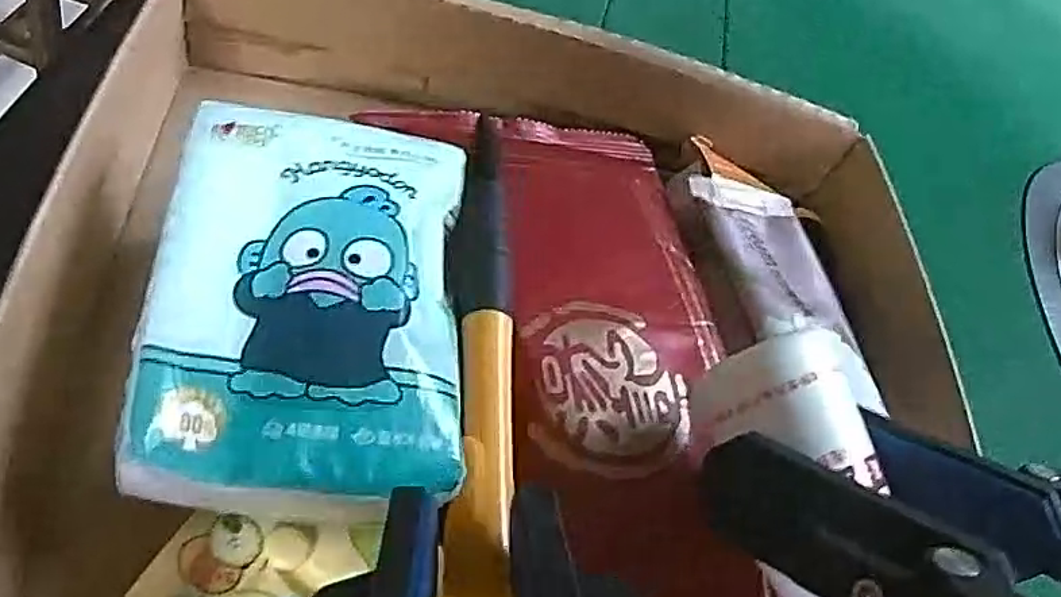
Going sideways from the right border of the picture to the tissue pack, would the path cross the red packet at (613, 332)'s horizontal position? yes
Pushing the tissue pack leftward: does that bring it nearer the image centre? no
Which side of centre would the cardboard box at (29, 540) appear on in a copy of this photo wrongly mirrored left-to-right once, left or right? right
